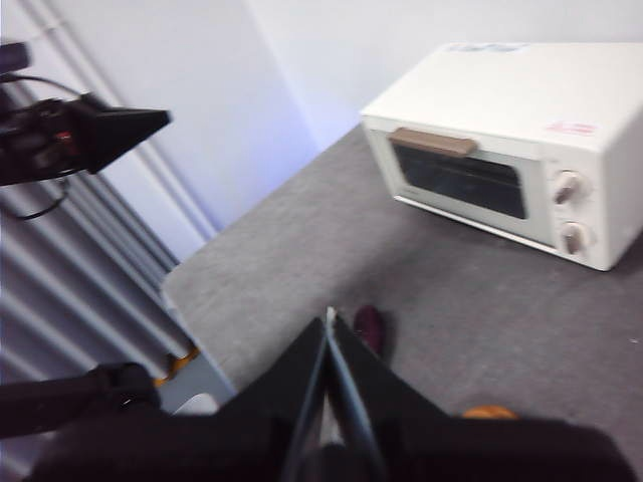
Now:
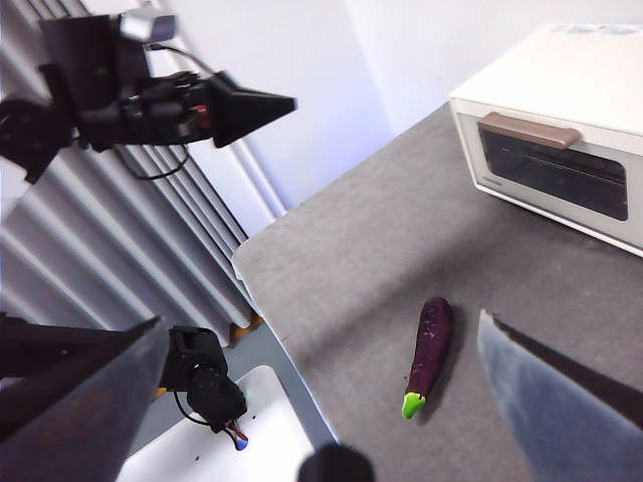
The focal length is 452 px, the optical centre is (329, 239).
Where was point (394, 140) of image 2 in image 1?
[317, 157]
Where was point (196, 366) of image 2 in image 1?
[126, 401]
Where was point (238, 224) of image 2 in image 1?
[166, 252]
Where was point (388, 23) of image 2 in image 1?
[303, 45]
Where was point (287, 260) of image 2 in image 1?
[219, 284]
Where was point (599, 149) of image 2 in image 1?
[495, 156]
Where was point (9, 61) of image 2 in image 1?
out of view
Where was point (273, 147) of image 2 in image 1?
[199, 171]
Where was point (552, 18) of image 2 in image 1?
[451, 38]
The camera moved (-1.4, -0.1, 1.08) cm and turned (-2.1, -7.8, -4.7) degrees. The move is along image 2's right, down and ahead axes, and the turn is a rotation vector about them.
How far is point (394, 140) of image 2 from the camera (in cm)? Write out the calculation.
In image 1: (317, 157)
Lens distortion: small
Without the rotation = (317, 157) rotated by (2.1, 7.8, 4.7) degrees = (386, 141)
Shift in x = 386 - 394 = -8 px, too small to triangulate
Estimated depth ≈ 103.8 cm
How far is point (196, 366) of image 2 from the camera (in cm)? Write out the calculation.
In image 1: (126, 401)
Lens distortion: small
Without the rotation = (126, 401) rotated by (2.1, 7.8, 4.7) degrees = (187, 361)
Shift in x = 187 - 196 = -9 px, too small to triangulate
Estimated depth ≈ 57.3 cm
